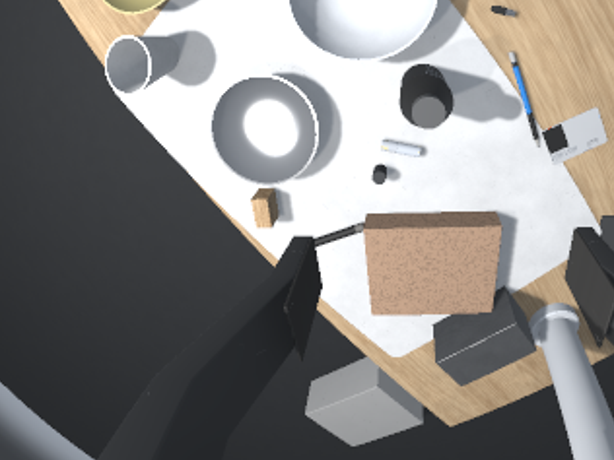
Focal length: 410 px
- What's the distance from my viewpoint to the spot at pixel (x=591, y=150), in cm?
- 44.6 cm.
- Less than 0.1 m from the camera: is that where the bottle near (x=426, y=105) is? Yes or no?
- No.
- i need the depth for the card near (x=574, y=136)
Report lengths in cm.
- 44.1 cm.
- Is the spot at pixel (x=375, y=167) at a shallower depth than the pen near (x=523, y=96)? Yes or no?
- No.
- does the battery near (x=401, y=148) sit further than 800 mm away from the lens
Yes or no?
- No.
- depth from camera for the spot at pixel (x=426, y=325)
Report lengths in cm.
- 65.0 cm.
